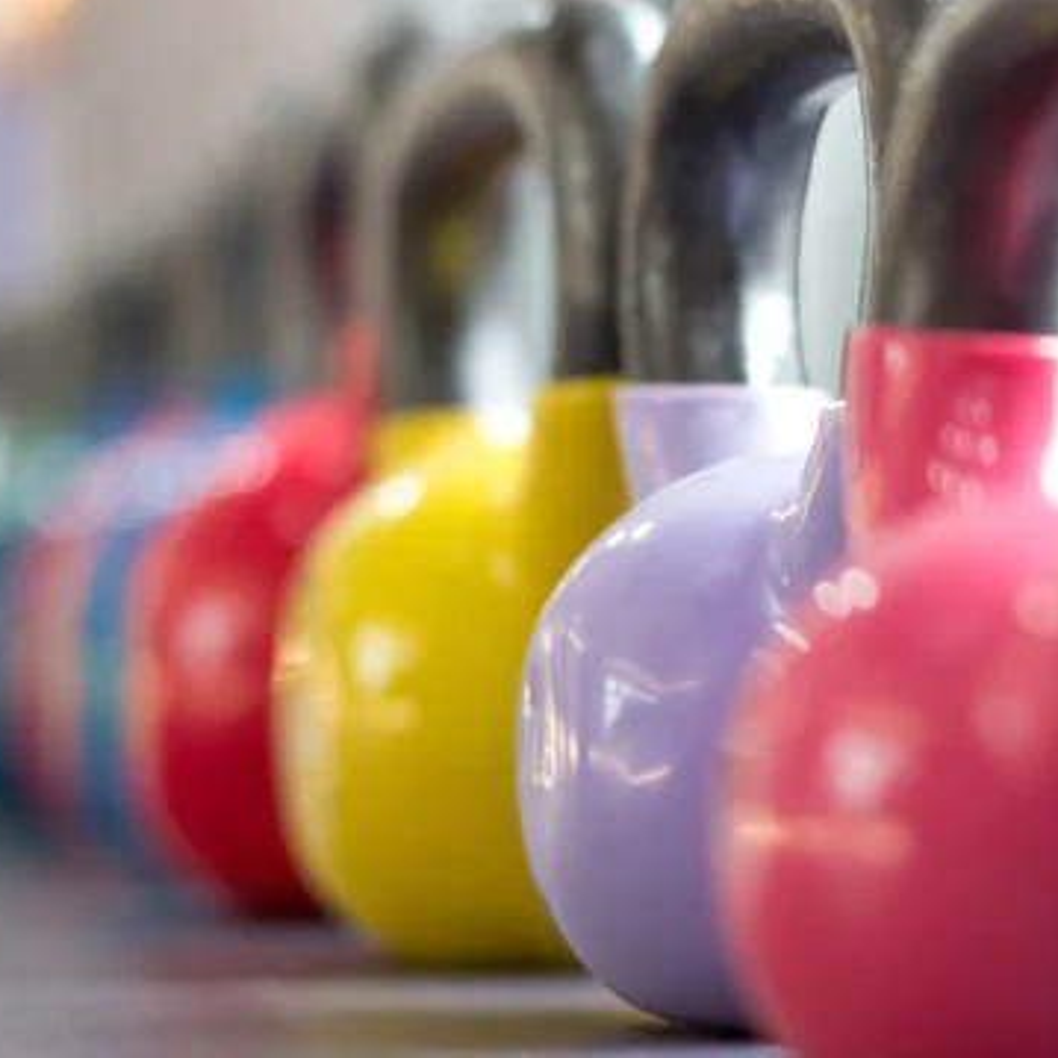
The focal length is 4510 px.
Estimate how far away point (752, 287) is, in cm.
93.2
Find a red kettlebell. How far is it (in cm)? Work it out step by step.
Location: (260, 526)
Edges: (190, 870), (384, 39)
Span in pixels = sqrt((384 - 190)^2 + (870 - 39)^2) = 853 px
Physical span: about 22.5 cm
Depth = focal length * physical span / span in pixels = 4510 * 22.5 / 853 = 119.0 cm
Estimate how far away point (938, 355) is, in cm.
78.9
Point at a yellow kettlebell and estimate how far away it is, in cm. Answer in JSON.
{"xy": [461, 496], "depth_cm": 104.5}
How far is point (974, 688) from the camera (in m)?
0.747
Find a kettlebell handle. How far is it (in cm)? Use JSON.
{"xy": [467, 154], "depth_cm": 109.8}
